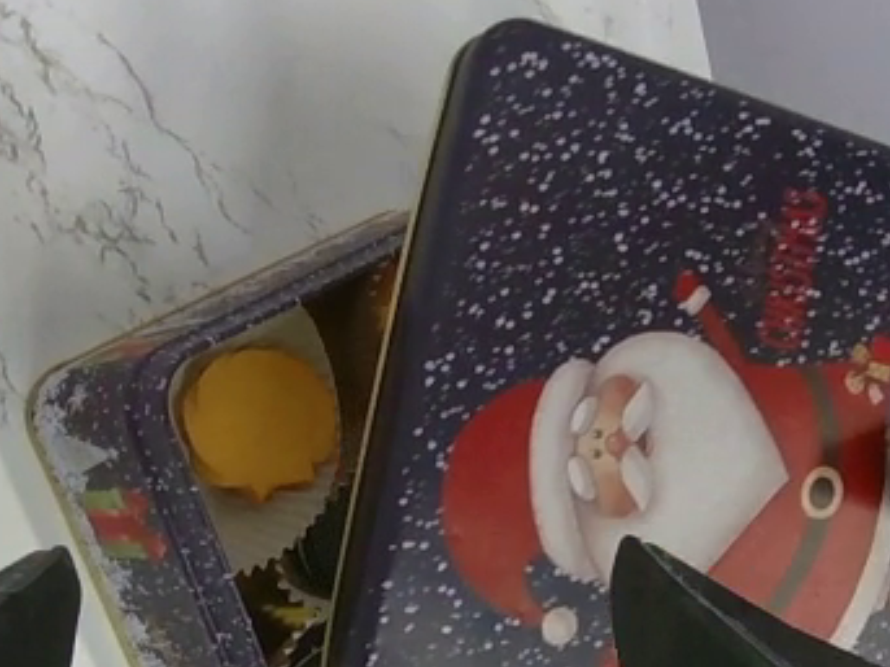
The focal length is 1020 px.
[request] Which direction, right or left, would a robot push the lid at 688,304 to get it to the orange cookie at 258,413?
[reply] left
[request] Taking the white pleated paper liner at 258,530 as the reference point, is the lid at 688,304 to the right or to the left in the picture?
[reply] right
[request] fingertips short of the orange cookie at 258,413 after moving the gripper 6cm forward?
[reply] yes
[request] Tell me if the lid at 688,304 is up or down from the white pleated paper liner at 258,530 in this photo.
[reply] up
[request] The direction from the lid at 688,304 to the orange cookie at 258,413 in the image: down or up?
[reply] down
